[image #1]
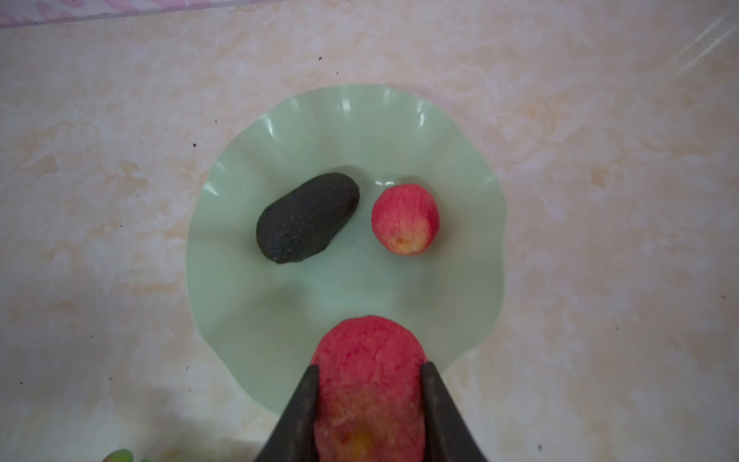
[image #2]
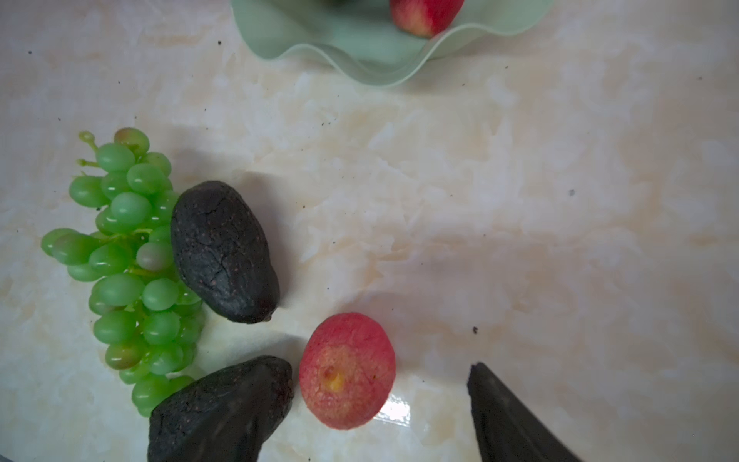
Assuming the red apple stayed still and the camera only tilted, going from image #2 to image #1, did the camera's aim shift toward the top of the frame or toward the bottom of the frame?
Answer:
Toward the bottom of the frame.
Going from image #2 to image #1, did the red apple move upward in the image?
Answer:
Yes.
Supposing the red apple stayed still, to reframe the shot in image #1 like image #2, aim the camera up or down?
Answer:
Up.
